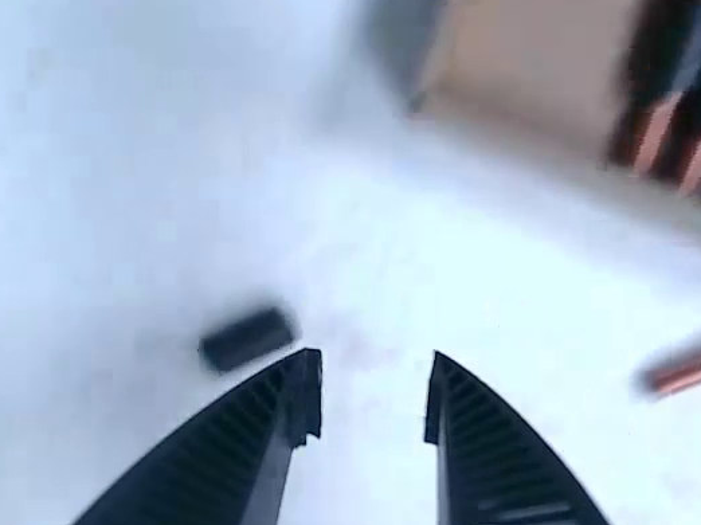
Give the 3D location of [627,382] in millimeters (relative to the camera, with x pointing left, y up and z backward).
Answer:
(-102, -44, -219)

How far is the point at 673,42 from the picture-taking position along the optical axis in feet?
0.66

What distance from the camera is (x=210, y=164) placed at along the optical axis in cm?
22.5

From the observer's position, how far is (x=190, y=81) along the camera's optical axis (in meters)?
0.22

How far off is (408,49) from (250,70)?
57mm

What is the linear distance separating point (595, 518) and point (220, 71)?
0.19 meters

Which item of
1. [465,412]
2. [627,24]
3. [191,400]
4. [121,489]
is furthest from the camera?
[191,400]

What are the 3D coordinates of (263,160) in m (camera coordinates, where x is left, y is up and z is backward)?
(0.032, 0.037, -0.223)

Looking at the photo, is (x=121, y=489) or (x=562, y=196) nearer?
(x=121, y=489)

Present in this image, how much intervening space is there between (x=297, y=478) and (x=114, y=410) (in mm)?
76

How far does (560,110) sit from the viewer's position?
0.691 feet

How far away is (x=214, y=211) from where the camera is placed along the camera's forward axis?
8.90 inches

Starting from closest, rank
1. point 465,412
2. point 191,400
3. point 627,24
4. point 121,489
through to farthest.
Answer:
point 121,489
point 465,412
point 627,24
point 191,400

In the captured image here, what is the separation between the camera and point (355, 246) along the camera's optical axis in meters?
0.22

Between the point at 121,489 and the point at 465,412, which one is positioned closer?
the point at 121,489

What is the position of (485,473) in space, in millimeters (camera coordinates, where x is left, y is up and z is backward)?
(-21, -33, -92)

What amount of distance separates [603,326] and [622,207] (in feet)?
0.14

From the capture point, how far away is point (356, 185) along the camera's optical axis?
0.725 feet

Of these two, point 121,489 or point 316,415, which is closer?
point 121,489

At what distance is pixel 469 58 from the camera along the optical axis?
0.21m

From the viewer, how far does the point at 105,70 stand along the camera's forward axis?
8.87 inches

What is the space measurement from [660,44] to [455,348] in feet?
0.41
